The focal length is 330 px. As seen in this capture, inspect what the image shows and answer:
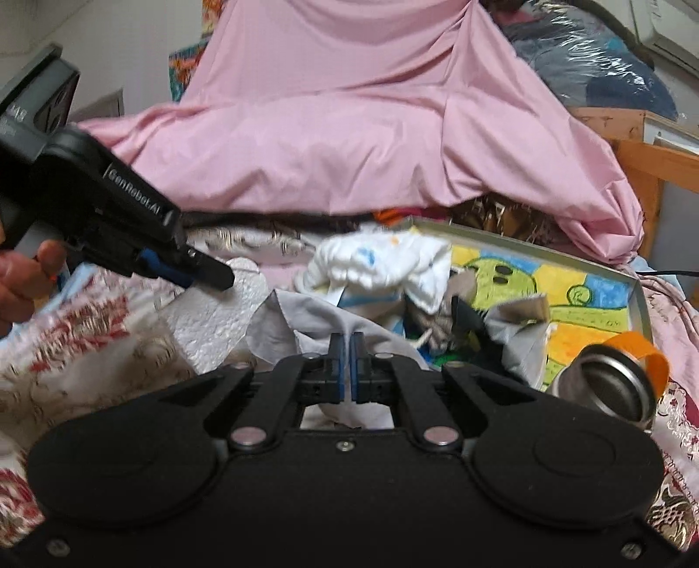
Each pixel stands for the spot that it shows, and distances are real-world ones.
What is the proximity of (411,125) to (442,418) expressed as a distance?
21.14 inches

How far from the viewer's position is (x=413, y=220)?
483 millimetres

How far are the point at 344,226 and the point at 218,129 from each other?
302 millimetres

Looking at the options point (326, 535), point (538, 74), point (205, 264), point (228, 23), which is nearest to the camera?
point (326, 535)

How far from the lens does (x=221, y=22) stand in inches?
37.78

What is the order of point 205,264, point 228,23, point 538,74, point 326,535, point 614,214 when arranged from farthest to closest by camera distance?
point 228,23 > point 538,74 > point 614,214 > point 205,264 > point 326,535

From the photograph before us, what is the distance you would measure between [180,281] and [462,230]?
1.331 ft

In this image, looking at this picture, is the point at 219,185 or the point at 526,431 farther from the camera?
the point at 219,185

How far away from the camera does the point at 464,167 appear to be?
45.7 centimetres

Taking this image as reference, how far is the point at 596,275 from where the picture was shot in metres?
0.38

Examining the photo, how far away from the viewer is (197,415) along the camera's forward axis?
0.193 feet

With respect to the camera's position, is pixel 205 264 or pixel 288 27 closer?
pixel 205 264

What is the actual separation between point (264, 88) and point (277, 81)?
0.179 ft

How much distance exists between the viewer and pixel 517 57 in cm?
71.8

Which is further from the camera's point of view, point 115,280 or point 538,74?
point 538,74

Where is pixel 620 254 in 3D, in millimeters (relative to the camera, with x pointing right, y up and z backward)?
(421, 27, -365)

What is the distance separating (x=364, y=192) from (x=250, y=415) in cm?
42.5

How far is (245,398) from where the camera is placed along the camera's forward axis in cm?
8.0

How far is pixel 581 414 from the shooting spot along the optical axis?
0.176ft

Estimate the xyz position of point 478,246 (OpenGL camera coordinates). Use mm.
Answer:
(201, 41, -470)

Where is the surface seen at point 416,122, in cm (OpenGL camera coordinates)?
(11.8, 26.2, -50.9)

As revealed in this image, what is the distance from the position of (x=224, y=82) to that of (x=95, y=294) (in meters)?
0.96

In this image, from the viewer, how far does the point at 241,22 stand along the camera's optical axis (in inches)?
38.22
